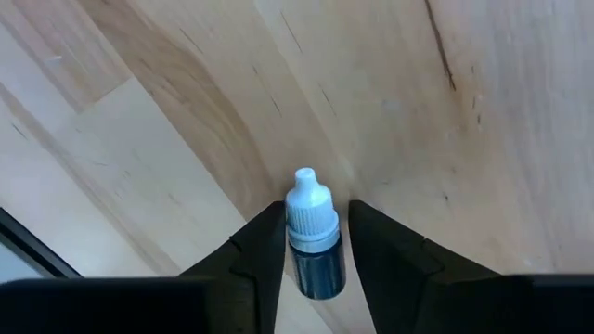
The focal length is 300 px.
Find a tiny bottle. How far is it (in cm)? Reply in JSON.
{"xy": [312, 216], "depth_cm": 9.7}
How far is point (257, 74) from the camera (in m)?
0.089
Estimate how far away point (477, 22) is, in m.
0.075
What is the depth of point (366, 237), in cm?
8.8
